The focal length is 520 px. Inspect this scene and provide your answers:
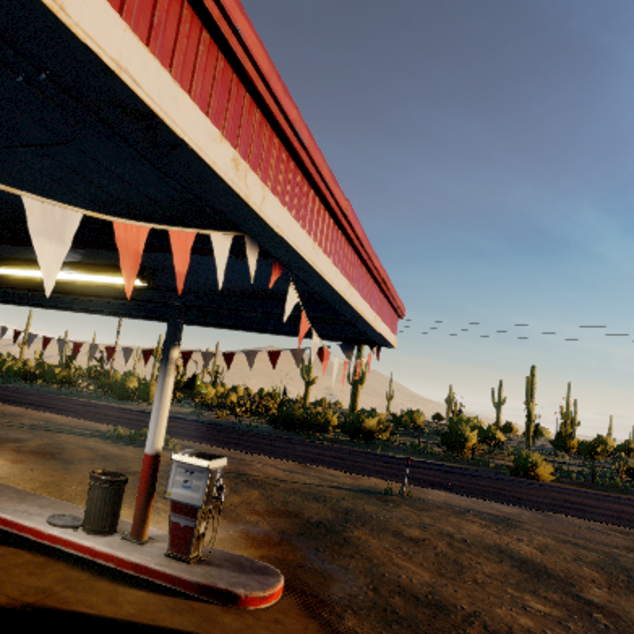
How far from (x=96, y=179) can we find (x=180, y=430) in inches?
795

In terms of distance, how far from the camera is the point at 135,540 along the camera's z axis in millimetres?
8064

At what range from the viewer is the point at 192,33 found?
7.41 ft

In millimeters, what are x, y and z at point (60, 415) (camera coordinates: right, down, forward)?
(-11240, 4290, 21341)

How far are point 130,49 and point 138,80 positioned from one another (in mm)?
109

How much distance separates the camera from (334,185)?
4482 mm

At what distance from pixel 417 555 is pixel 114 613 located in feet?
20.6

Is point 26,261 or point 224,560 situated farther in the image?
point 224,560

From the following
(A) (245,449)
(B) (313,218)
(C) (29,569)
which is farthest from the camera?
(A) (245,449)

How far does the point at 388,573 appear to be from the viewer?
9.33m

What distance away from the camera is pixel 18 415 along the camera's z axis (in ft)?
63.8

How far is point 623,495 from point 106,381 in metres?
31.4

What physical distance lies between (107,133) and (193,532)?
648 centimetres

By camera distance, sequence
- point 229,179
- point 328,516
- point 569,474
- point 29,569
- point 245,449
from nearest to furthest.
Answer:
point 229,179 < point 29,569 < point 328,516 < point 245,449 < point 569,474

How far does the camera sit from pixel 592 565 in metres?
11.8

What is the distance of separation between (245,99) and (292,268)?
1.84 m

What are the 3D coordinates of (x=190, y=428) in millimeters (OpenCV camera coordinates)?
(-6056, 5185, 23766)

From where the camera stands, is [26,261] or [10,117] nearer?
[10,117]

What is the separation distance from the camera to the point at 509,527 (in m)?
13.7

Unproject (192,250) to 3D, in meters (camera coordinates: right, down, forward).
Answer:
(-1.20, -0.63, 4.72)

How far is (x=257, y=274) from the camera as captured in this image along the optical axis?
6434 millimetres

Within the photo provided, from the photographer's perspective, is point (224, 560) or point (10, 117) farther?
point (224, 560)

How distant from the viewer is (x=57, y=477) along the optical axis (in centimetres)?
1167
